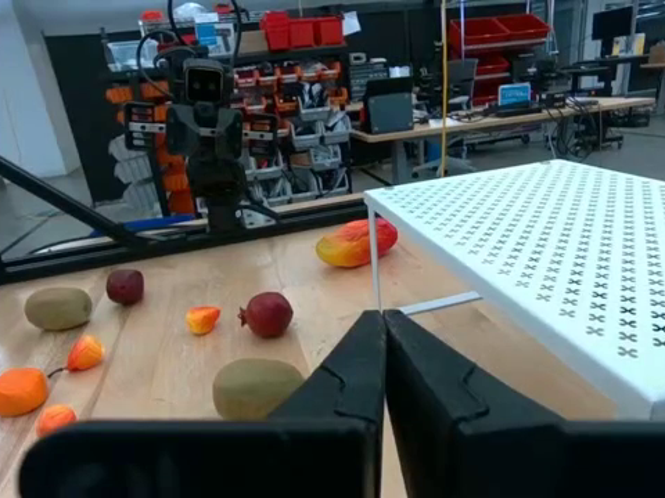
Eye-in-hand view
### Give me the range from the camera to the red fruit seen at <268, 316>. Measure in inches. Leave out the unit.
17.7

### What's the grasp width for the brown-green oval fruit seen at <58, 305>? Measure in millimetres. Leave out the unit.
48

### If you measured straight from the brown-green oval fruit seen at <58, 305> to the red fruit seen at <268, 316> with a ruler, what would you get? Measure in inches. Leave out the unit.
10.2

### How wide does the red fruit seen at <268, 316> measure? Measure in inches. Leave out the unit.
1.8

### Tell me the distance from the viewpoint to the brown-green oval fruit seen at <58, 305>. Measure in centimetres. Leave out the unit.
51.3

